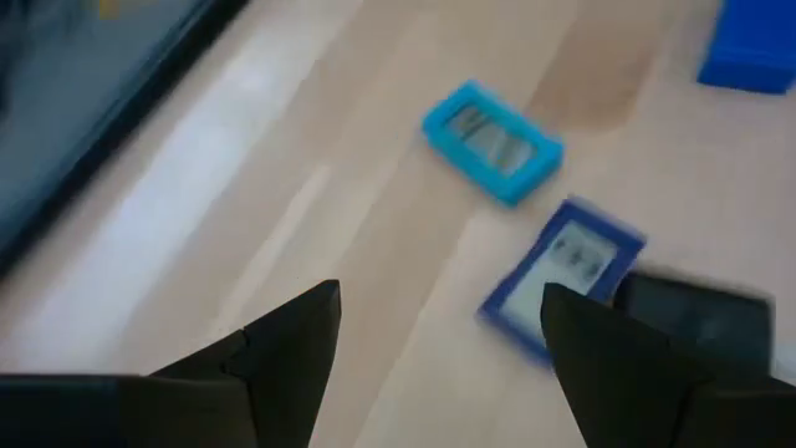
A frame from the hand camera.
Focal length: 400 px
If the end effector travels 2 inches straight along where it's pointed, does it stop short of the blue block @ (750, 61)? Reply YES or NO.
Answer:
YES.
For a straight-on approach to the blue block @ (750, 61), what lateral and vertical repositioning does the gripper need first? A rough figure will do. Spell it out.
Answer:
Six inches to the right / three inches up.
